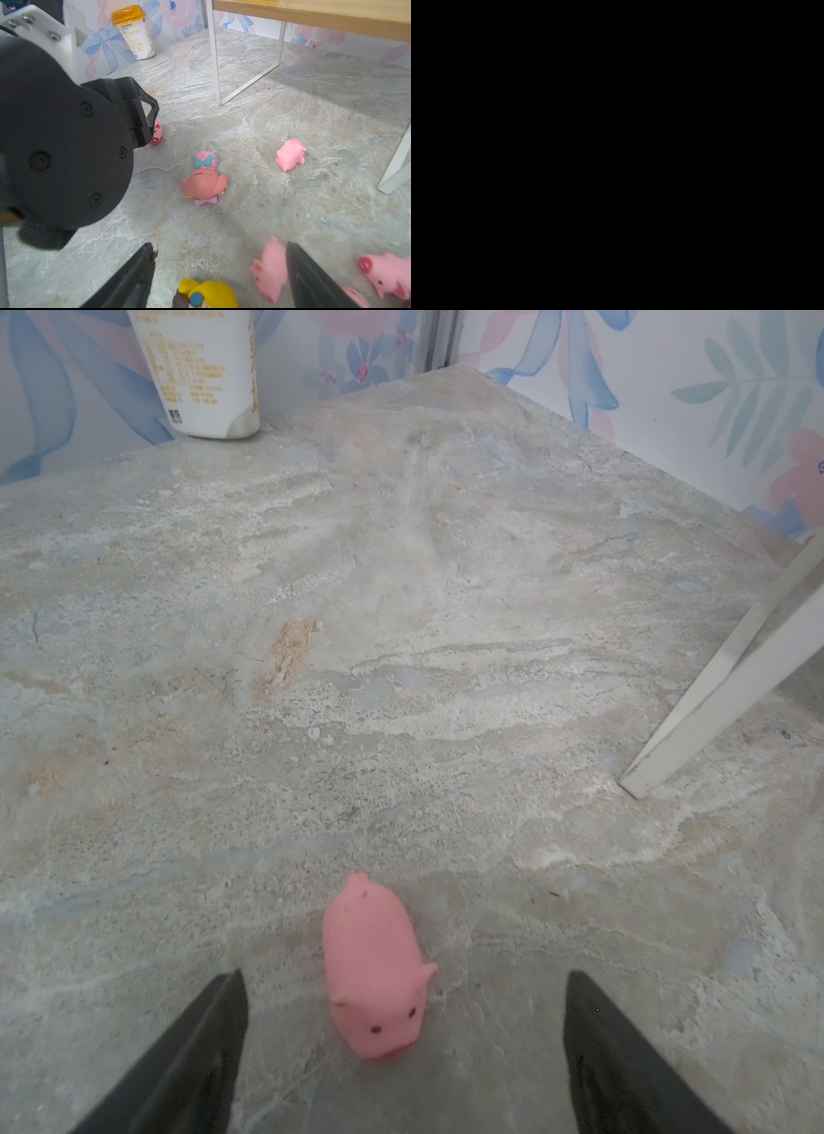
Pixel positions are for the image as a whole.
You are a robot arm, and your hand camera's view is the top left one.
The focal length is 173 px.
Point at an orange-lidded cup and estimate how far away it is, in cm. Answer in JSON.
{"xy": [134, 31], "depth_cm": 48.2}
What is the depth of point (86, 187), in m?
0.076
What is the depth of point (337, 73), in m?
0.382
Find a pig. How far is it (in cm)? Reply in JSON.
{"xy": [270, 266], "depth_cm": 15.5}
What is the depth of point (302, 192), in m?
0.225
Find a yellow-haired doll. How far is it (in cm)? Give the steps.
Pixel: (210, 293)
Edge pixels: (179, 293), (233, 293)
Span in the image = 233 - 179 = 54 px
Real span ≈ 4.6 cm
Distance from the camera = focal length × real span / span in the image = 173 × 4.6 / 54 = 14.7 cm
